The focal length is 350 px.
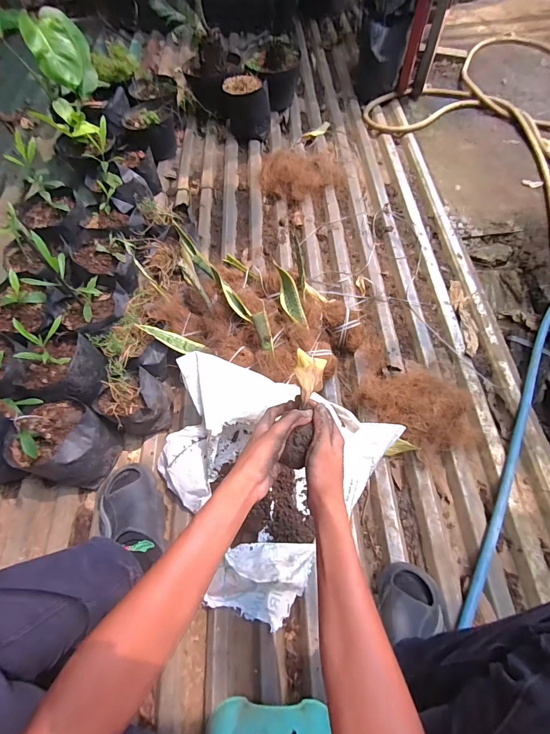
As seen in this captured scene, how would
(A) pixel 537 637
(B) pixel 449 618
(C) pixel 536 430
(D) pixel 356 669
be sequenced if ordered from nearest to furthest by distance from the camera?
(A) pixel 537 637, (D) pixel 356 669, (B) pixel 449 618, (C) pixel 536 430

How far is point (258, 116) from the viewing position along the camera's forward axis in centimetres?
122.6

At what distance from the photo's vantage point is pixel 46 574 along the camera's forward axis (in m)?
0.448

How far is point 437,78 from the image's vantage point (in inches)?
58.08

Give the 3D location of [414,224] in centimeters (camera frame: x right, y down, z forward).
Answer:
(42.4, -43.2, 107.0)

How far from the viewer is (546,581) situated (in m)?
0.638

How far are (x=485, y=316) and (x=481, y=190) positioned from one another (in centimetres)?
51.8

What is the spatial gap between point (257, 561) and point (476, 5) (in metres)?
2.755

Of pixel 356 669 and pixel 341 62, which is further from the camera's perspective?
pixel 341 62

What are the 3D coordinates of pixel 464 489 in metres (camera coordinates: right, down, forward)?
(0.379, 0.245, 0.706)

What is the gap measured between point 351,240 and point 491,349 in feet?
1.595

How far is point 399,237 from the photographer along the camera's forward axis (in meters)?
1.044

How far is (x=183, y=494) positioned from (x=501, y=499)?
616mm

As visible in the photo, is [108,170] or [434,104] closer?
[108,170]

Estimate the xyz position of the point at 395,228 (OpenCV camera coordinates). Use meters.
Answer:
(0.358, -0.412, 1.054)

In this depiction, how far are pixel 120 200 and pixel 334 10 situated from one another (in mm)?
1584

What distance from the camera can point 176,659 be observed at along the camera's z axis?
60.4 centimetres

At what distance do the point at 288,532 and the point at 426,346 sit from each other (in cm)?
53.9

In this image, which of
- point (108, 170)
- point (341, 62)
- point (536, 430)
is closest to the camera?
point (536, 430)

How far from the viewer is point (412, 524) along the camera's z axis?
2.294 ft

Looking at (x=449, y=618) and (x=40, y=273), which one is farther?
(x=40, y=273)

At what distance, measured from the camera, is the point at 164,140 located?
1169mm

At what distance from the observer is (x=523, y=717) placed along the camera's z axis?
26.0 cm
